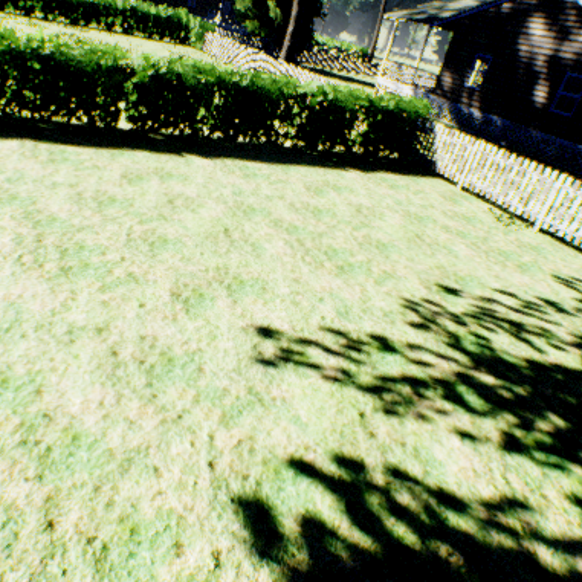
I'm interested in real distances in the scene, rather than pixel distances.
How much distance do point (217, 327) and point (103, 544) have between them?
8.70 feet

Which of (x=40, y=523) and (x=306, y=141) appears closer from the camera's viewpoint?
(x=40, y=523)

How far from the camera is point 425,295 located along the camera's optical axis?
7602 millimetres

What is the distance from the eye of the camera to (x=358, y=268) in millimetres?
7841

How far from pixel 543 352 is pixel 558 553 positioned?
10.8 ft

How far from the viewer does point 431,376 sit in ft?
19.2

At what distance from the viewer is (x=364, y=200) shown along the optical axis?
11.0 meters

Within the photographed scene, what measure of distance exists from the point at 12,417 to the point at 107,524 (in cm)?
121

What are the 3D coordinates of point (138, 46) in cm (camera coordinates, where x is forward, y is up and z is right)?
(2647, 1423, -891)

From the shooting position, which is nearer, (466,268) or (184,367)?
(184,367)

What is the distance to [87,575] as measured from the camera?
303cm

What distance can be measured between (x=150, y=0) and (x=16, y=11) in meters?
36.7

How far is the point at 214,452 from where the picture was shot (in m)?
4.08

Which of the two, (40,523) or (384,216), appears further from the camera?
(384,216)

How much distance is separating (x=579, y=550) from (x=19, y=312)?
17.7 ft

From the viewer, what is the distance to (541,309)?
324 inches

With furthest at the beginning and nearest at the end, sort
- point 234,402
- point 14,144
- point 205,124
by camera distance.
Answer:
point 205,124 > point 14,144 > point 234,402

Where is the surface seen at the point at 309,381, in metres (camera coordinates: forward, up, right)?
(5.18, -0.91, 0.16)

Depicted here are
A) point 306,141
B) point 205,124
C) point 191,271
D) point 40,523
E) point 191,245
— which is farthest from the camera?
point 306,141

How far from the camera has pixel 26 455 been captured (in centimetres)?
354

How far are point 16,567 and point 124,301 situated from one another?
2.97 m

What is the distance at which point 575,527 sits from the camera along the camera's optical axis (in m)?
4.53

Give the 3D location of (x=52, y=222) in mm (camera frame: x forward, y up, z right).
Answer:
(6579, 982, -3412)
